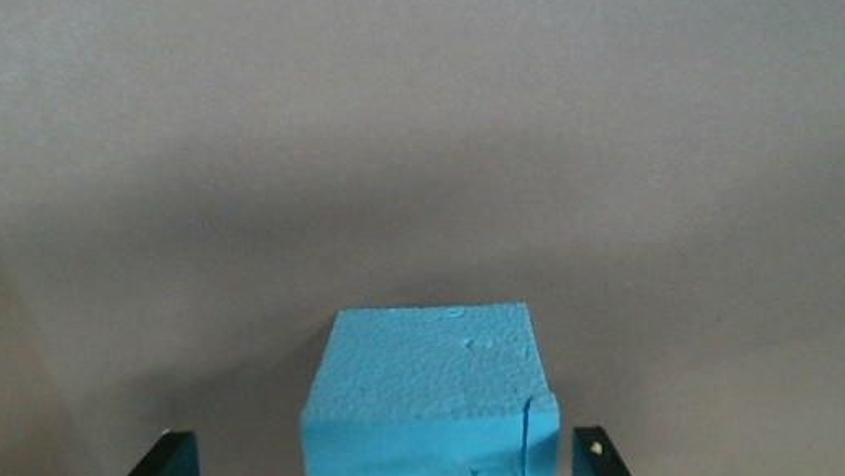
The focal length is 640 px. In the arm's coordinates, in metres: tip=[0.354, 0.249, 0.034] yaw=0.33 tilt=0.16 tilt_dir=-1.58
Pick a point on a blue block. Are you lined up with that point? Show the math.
Blue block: at (430, 421)
Going straight down, the gripper lands at: (387, 437)
Offset right in the picture ≈ 0.012 m
Offset up in the picture ≈ 0.018 m
Picture right, in the arm's axes = (cos(yaw), sin(yaw)) = (cos(0.33), sin(0.33)) = (0.946, 0.324)
Picture up, in the arm's axes = (-sin(yaw), cos(yaw)) = (-0.324, 0.946)
Move = offset right · picture right + offset up · picture up = 0.012 · (0.946, 0.324) + 0.018 · (-0.324, 0.946) = (0.006, 0.021) m
Goal = tip + move = (0.354, 0.249) + (0.006, 0.021) = (0.360, 0.270) m
Distance to move = √(0.006² + 0.021²) = 0.022 m
Lined up (within 0.02 m)? 0.022 ≥ 0.02, so no
